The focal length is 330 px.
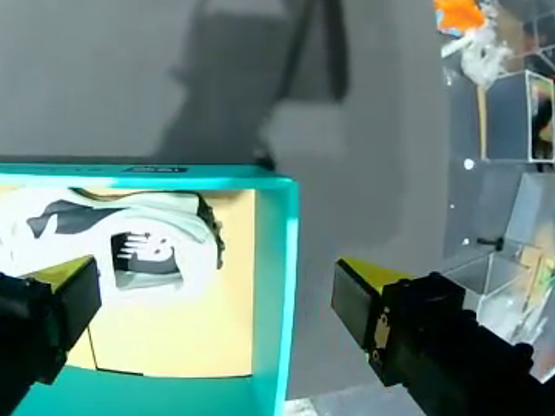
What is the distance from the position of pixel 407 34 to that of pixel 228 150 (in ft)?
0.973

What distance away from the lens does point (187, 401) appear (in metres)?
0.350

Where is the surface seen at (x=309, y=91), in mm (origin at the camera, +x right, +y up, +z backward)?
(39, 134, -365)

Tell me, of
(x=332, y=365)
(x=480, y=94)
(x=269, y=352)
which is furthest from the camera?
(x=480, y=94)

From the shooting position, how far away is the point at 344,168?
39.2 centimetres

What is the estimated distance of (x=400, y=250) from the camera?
436mm

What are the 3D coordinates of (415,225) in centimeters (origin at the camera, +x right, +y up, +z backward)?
(19.5, -3.2, -43.5)

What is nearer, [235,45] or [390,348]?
[390,348]

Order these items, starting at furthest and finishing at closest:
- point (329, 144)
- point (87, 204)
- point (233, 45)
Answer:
point (329, 144)
point (233, 45)
point (87, 204)

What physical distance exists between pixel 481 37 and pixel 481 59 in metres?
0.120

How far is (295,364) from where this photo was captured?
0.430 m

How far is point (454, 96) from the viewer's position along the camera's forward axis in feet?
4.296

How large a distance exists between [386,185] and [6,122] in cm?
48.9

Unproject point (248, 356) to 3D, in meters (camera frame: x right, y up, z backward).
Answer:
(-0.031, -0.202, -0.407)

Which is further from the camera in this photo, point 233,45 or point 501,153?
point 501,153

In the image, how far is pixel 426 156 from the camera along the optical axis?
42.0 cm

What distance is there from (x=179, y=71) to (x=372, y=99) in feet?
0.783

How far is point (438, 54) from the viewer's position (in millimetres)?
401

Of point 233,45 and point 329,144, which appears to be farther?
point 329,144

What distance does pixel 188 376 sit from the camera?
392mm

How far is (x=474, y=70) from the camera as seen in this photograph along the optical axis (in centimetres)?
126.2

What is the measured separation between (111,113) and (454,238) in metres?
1.574

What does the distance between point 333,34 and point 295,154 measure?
159mm
